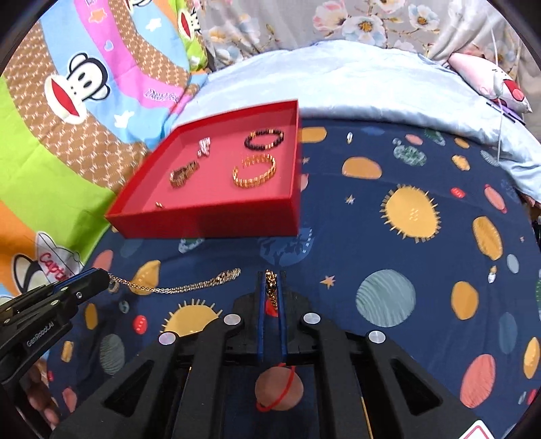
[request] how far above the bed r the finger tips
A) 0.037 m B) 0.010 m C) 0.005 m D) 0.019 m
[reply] A)
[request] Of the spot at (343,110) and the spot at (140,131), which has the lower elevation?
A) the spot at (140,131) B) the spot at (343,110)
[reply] B)
